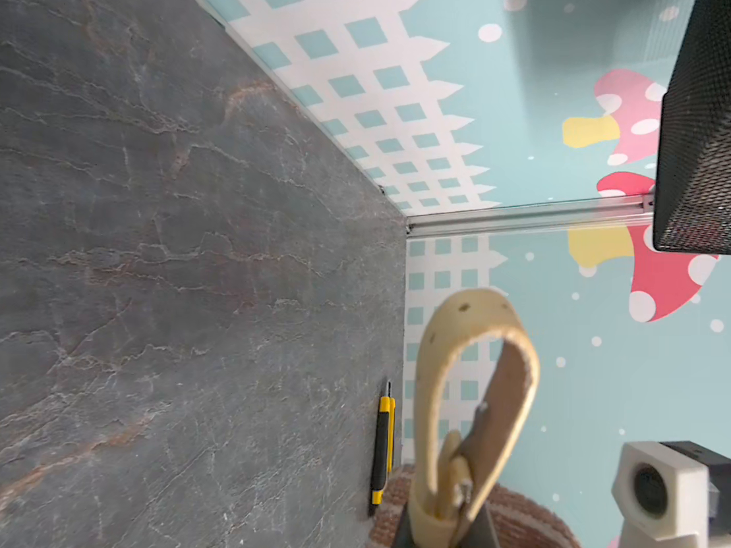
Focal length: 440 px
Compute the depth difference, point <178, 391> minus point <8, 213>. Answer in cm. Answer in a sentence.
Subtracting the depth of point <8, 213> from that of point <178, 391> gives 7.9 cm.
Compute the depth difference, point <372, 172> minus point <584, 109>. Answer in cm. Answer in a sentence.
Subtracting the depth of point <584, 109> from that of point <372, 172> gives 18.4 cm.
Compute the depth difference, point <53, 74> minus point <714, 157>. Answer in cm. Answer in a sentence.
Subtracting the depth of point <714, 157> from that of point <53, 74> gives 3.8 cm.
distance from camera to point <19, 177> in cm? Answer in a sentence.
From the lens, point <19, 177> is about 24.1 cm away.
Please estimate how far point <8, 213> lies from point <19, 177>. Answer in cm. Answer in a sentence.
The distance from point <8, 213> to point <19, 177> is 1.7 cm.
